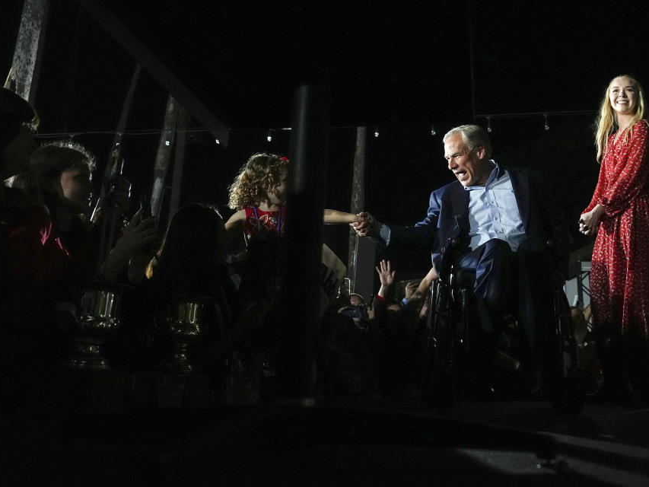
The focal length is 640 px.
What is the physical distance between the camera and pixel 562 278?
248 cm

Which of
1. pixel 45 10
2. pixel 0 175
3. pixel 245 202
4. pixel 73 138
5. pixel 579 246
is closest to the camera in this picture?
pixel 0 175

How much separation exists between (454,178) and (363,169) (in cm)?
209

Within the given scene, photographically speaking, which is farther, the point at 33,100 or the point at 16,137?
the point at 33,100

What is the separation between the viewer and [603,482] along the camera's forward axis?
0.83 m

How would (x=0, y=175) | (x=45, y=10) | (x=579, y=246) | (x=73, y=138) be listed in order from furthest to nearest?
(x=579, y=246), (x=73, y=138), (x=45, y=10), (x=0, y=175)

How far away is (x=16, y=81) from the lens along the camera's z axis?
5.34m

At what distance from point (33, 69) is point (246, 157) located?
3.38 m

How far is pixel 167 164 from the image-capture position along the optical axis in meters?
8.58

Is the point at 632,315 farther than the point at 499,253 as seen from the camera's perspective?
Yes

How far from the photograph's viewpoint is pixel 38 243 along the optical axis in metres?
2.15

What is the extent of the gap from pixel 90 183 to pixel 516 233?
1868 millimetres

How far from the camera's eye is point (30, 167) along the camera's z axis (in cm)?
213

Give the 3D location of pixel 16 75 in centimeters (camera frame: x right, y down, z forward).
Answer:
(-255, -139, 537)

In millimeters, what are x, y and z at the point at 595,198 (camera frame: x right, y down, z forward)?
(1481, -243, 3491)

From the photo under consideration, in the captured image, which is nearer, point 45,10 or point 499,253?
point 499,253

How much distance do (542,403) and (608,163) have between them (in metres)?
1.37

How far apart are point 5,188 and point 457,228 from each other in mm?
1782

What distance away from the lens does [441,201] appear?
9.59 feet

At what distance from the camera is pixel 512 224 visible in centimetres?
275

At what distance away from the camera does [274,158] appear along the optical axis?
397 cm

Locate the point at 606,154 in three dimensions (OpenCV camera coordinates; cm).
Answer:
(154, -49, 349)

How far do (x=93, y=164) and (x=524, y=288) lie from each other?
6.61ft
